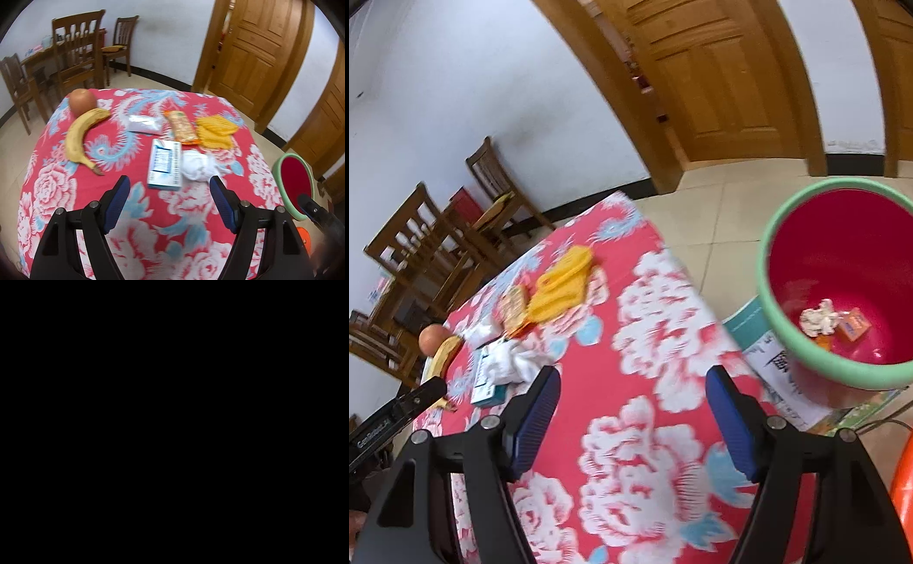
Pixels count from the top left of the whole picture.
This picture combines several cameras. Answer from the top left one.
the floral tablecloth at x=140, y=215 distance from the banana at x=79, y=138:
0.173 metres
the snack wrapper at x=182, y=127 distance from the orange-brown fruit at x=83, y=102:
0.227 metres
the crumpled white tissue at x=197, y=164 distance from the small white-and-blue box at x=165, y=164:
0.051 metres
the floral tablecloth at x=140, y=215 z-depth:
0.166 metres
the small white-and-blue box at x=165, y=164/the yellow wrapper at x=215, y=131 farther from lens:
The yellow wrapper
